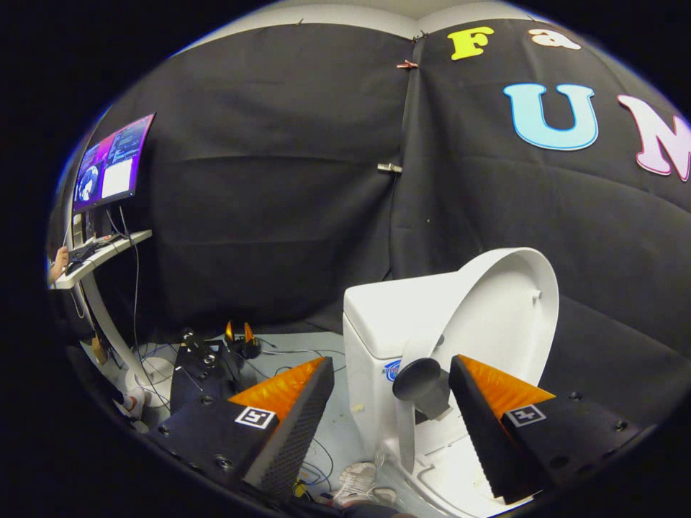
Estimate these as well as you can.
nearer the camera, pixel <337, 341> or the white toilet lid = white toilet lid
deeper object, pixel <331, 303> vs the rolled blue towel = rolled blue towel not visible
